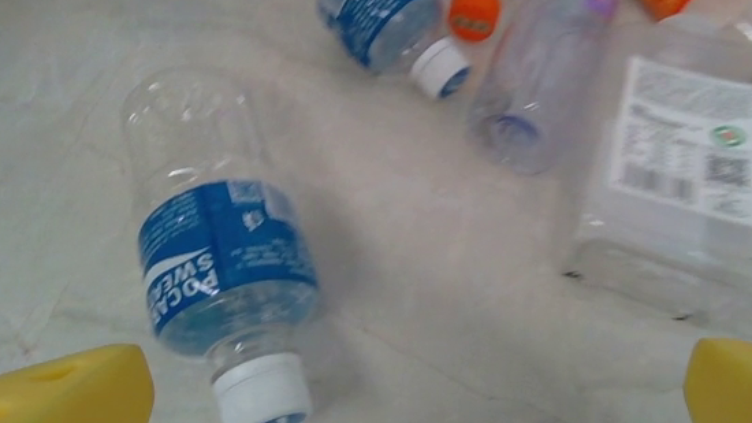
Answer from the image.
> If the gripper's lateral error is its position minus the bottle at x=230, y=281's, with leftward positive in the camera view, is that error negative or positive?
negative
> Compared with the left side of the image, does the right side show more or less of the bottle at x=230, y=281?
less
